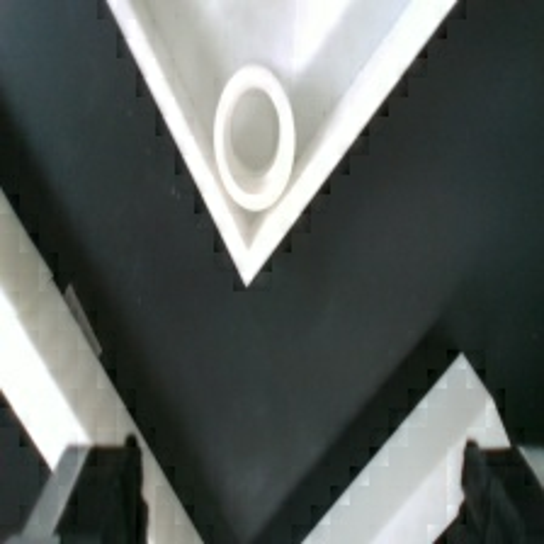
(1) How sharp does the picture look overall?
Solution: It looks soft and low-resolution, with blocky compression marks along the edges.
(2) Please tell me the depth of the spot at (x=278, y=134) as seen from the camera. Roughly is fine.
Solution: 169mm
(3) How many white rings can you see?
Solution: Just one
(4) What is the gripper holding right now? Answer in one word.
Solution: Nothing
